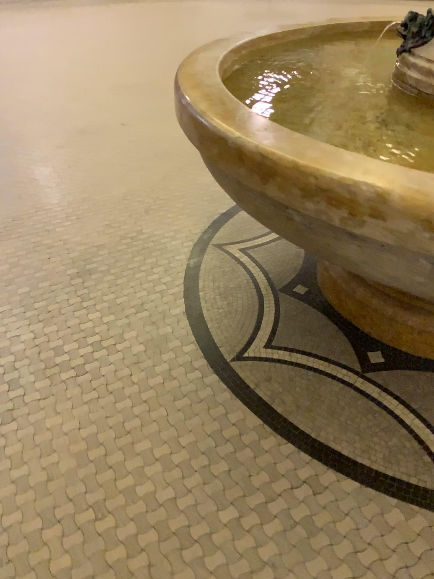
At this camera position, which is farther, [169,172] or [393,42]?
[169,172]

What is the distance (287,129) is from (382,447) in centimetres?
97

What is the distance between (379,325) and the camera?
165 centimetres

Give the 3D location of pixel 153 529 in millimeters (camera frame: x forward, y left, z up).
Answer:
(1148, 150, -591)

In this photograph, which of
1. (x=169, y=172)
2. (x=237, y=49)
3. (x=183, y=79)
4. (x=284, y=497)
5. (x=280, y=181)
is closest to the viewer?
(x=280, y=181)

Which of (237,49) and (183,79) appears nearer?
(183,79)

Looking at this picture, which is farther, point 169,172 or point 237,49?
point 169,172

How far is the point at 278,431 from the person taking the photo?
1361mm

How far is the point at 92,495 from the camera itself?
3.99ft

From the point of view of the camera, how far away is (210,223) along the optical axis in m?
2.28

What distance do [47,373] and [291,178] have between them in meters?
1.04

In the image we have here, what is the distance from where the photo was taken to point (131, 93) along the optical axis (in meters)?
3.94

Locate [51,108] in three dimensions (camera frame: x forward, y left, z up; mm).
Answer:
(3639, 1250, 1330)

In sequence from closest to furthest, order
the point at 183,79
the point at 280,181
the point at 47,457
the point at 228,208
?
the point at 280,181
the point at 47,457
the point at 183,79
the point at 228,208

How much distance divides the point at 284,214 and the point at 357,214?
0.83 ft

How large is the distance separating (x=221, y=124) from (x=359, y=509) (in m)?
0.99

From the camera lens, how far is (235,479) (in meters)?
1.25

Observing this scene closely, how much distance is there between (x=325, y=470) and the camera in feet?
4.17

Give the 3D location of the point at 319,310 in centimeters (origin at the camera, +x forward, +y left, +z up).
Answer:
(180, -39, -10)

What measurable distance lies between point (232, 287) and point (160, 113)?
217 centimetres

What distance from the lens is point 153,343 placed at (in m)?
1.64

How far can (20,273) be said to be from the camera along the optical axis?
1966 millimetres

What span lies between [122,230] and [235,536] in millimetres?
1464
